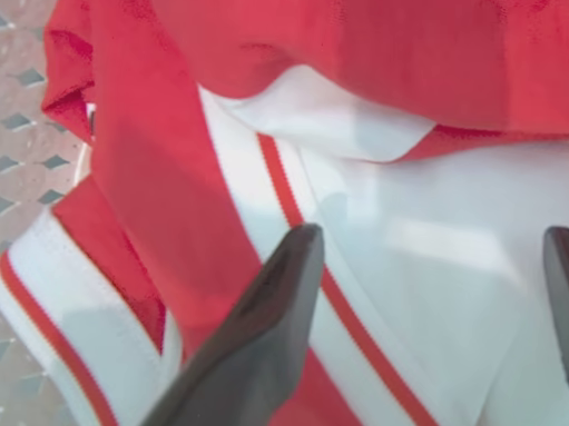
**Question:** Please determine whether the surface at [463, 7] is closer to the camera than the surface at [82, 127].
**Answer:** Yep.

**Question:** How much is the distance from the surface at [82, 127] to the surface at [497, 396]?
**Answer:** 12.9 centimetres.

**Question:** Looking at this photo, what's the depth of the surface at [361, 419]?
**Answer:** 13.0 centimetres.

**Question:** Find the depth of the surface at [497, 396].
**Answer:** 13.2 centimetres.

**Question:** What's the z-distance of the surface at [482, 146] from the camera?
**Answer:** 13.1 centimetres.

**Question:** What's the depth of the surface at [12, 374] in this frame?
**Answer:** 14.5 centimetres.

